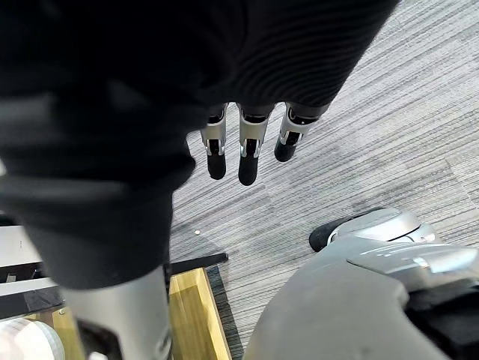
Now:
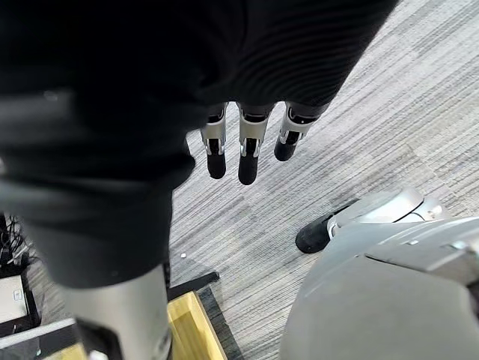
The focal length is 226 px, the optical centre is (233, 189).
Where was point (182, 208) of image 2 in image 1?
[203, 187]
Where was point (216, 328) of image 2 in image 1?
[218, 304]
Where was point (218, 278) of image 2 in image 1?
[226, 260]
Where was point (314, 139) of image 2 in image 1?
[348, 139]
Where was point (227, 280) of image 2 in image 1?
[235, 262]
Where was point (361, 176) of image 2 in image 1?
[389, 185]
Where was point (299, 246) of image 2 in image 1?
[311, 244]
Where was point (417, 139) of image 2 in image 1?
[457, 156]
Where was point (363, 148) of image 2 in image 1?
[398, 156]
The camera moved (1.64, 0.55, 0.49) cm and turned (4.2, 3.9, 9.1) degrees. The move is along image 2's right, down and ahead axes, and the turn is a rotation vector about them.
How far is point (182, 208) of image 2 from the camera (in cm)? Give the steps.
Match in image 1: (203, 187)
Lens distortion: small
With the camera's turn undone = (203, 187) rotated by (-4.2, -3.9, -9.1) degrees = (189, 210)
Disparity in x = 189 - 182 = 7 px, too small to triangulate
Depth by eye ~ 70.5 cm
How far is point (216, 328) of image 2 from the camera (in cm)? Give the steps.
Match in image 1: (218, 304)
Lens distortion: small
With the camera's turn undone = (218, 304) rotated by (-4.2, -3.9, -9.1) degrees = (222, 328)
Disparity in x = 222 - 216 = 6 px, too small to triangulate
Depth by eye ~ 61.3 cm
